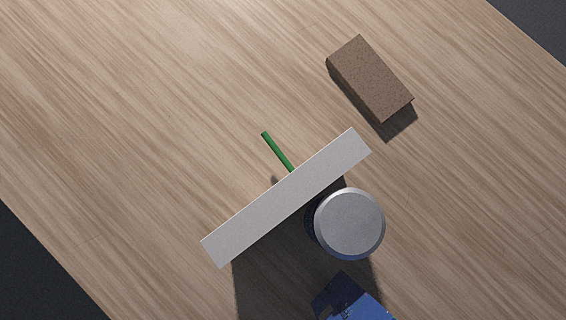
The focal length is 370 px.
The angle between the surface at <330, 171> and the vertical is 90 deg.
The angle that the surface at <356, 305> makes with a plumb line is 0 deg.
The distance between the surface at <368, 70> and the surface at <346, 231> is 21.4 cm.
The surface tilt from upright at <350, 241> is 90 deg.
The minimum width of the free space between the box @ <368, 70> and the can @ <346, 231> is 9.3 cm.
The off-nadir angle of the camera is 9 deg.
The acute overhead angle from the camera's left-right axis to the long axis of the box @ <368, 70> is 52 deg.
